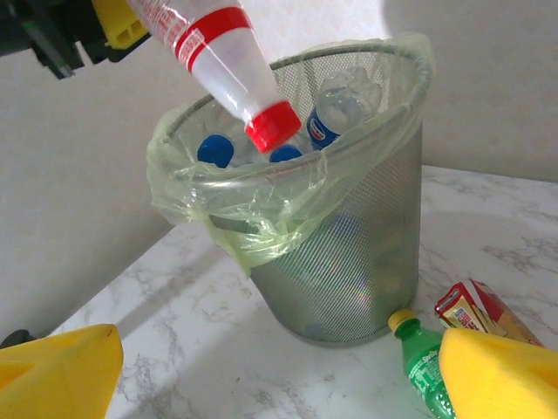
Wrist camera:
Would the bin at (349, 253) be close enough for the gripper if its fingertips can move just 300 mm? Yes or no?
yes

Is the red-capped bottle at (228, 63) over to the left of my hand? Yes or no?
yes

With respect to the image's vertical axis, is the red-capped bottle at (228, 63) displaced down or up from the bin at (349, 253)?
up

Answer farther or closer: relative to the camera, which way must the bin at (349, 253) move to reach the red-capped bottle at (228, 63)?
closer

